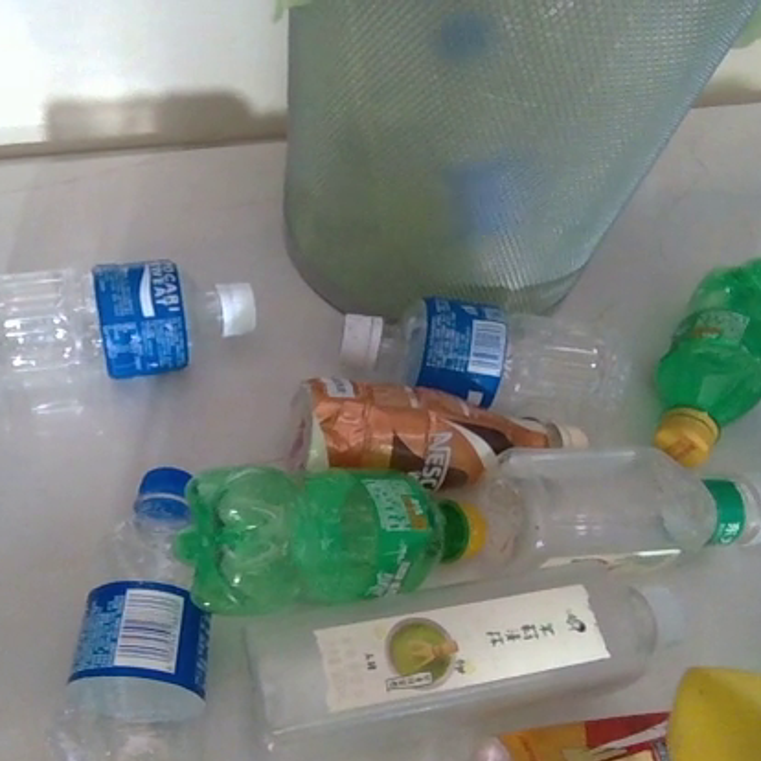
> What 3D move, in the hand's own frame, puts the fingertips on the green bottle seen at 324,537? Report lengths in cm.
The hand-frame displacement from the fingertips to the green bottle seen at 324,537 is 0.9 centimeters to the right, 9.0 centimeters down and 17.8 centimeters forward.
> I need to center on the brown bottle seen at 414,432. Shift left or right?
Right!
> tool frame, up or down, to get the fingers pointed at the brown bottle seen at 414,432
For pointing at the brown bottle seen at 414,432, the required vertical shift in the gripper frame is down.
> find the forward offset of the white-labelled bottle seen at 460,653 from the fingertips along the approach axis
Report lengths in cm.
The white-labelled bottle seen at 460,653 is 16.0 centimeters ahead.
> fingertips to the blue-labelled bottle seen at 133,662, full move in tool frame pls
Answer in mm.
The TCP reaches the blue-labelled bottle seen at 133,662 after a tool-frame translation of 66 millimeters to the left, 130 millimeters down and 148 millimeters forward.
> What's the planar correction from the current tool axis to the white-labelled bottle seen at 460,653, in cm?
In the gripper's frame, pointing the fingers straight at the white-labelled bottle seen at 460,653 calls for a shift of 6.5 centimeters to the right and 13.5 centimeters down.
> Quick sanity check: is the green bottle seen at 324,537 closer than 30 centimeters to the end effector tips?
Yes
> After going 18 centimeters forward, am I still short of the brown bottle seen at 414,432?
Yes
